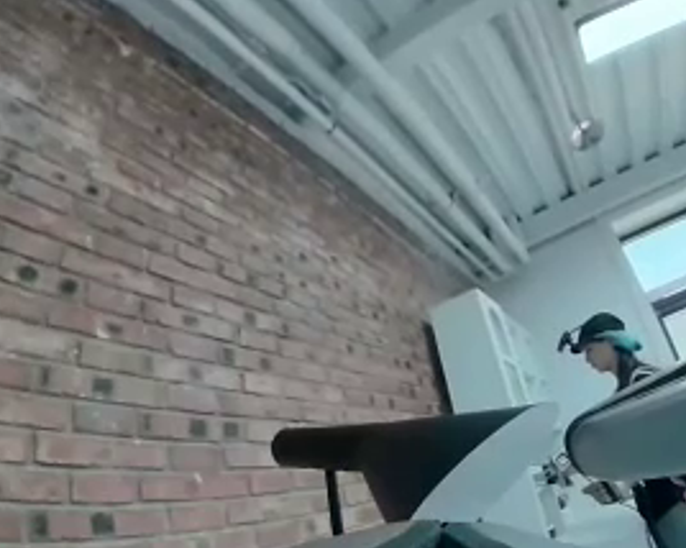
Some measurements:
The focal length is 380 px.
Who's farther from the camera here, point <372, 218> or point <303, 485>?
point <372, 218>
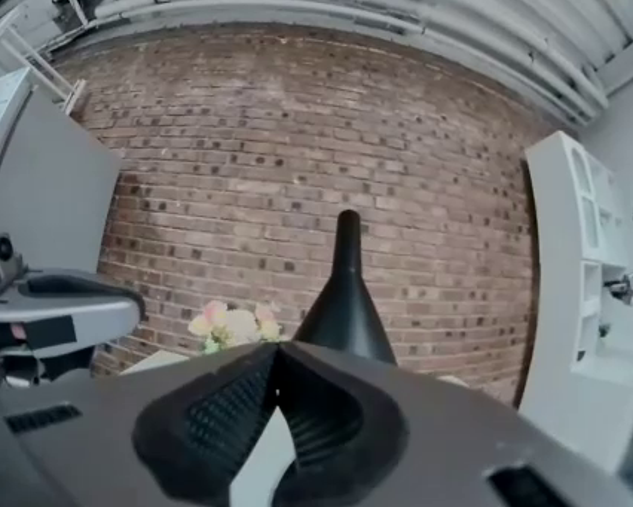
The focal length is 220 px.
Who's farther from the camera here, the lamp at <345, 293> or point <284, 33>?
point <284, 33>
